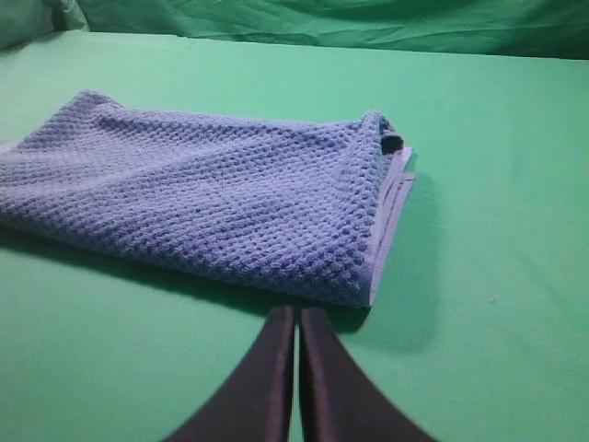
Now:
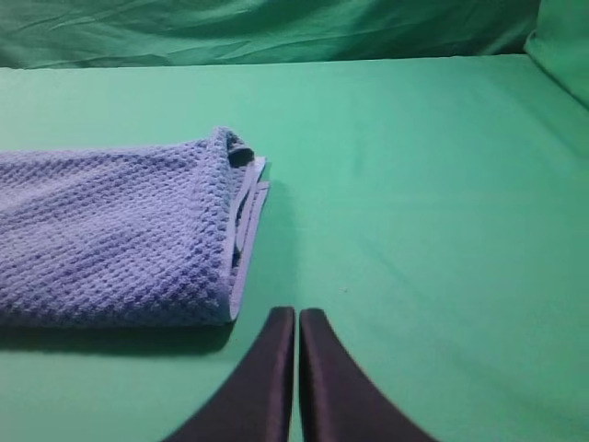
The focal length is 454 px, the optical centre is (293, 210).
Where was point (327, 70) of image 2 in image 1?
[485, 64]
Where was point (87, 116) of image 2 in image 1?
[241, 87]
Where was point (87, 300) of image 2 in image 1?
[238, 258]
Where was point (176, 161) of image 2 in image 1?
[326, 140]
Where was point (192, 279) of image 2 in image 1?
[338, 258]
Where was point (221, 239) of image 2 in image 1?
[369, 224]
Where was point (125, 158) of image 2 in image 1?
[279, 131]
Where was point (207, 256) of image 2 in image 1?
[354, 238]
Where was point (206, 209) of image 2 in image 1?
[356, 192]
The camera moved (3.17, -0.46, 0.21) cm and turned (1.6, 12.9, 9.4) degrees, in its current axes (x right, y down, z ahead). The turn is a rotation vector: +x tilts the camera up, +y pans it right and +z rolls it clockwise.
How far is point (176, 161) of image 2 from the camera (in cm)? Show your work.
Same point in image 1: (326, 140)
Lens distortion: small
With the camera's turn undone = (326, 140) rotated by (-1.6, -12.9, -9.4) degrees = (213, 156)
Parallax in x = 213 − 176 = 37 px
Pixels from centre = 213 − 293 = -80 px
Depth = (focal length × move right − pixels from centre × move ahead) ÷ parallax = (454 × 3.17 − (-80) × 0.21) ÷ 37 = (1439.18 − (-16.8)) ÷ 37 = 1455.98 ÷ 37 = 39.4 cm
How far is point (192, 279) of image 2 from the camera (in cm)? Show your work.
Same point in image 1: (338, 258)
Lens distortion: small
With the camera's turn undone = (338, 258) rotated by (-1.6, -12.9, -9.4) degrees = (244, 271)
Parallax in x = 244 − 192 = 52 px
Pixels from centre = 244 − 293 = -49 px
Depth = (focal length × move right − pixels from centre × move ahead) ÷ parallax = (454 × 3.17 − (-49) × 0.21) ÷ 52 = (1439.18 − (-10.29)) ÷ 52 = 1449.47 ÷ 52 = 27.9 cm
